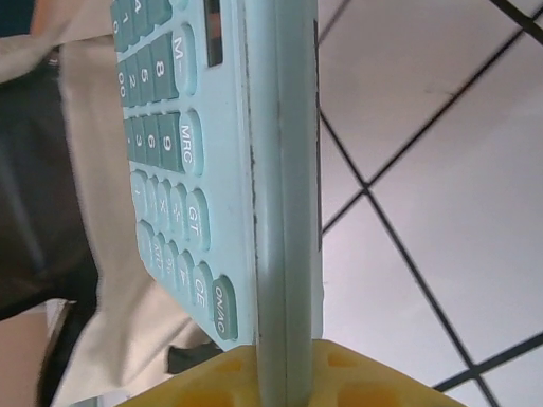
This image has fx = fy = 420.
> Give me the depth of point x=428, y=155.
0.195m
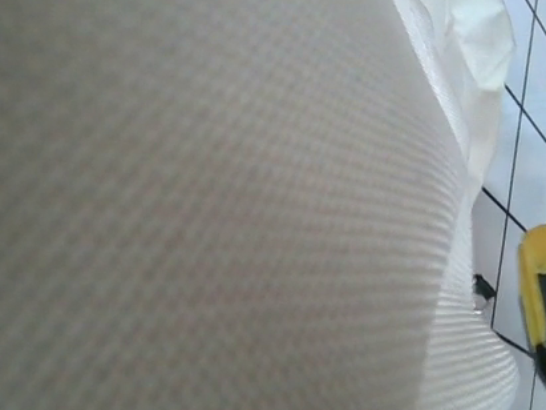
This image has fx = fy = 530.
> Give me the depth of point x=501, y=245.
0.430m
